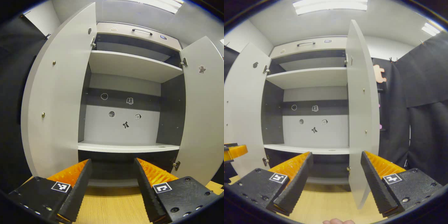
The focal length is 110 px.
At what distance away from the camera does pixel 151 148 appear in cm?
38.4

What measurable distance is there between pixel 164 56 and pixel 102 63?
36.6 centimetres

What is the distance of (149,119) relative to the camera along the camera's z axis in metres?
0.629

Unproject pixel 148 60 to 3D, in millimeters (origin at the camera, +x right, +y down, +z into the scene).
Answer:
(147, -242, 358)

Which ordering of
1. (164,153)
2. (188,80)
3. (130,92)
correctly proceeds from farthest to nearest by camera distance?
(130,92)
(164,153)
(188,80)

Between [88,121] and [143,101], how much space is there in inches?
14.01

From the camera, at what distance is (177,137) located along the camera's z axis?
0.419 metres

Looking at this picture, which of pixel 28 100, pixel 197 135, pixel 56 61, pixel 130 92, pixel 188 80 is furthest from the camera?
pixel 130 92

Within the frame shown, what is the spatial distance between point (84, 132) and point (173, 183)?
1.907 feet

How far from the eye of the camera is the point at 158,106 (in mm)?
626

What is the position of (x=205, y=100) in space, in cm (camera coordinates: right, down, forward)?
(33.0, -5.0, 25.7)

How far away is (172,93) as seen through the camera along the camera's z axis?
493 millimetres

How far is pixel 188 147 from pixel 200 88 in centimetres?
27.1

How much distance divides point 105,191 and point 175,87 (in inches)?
30.06

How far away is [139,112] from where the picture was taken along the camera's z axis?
620 millimetres

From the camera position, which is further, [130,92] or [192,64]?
[130,92]

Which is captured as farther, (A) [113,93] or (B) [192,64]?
(A) [113,93]

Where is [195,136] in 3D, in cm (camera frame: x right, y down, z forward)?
(31.7, 10.3, 29.4)

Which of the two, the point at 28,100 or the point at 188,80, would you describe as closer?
the point at 28,100

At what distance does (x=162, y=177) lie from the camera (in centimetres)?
7.3

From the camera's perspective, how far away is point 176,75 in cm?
43.7

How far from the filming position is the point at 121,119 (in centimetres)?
61.3

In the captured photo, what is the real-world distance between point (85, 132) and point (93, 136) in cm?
5.2
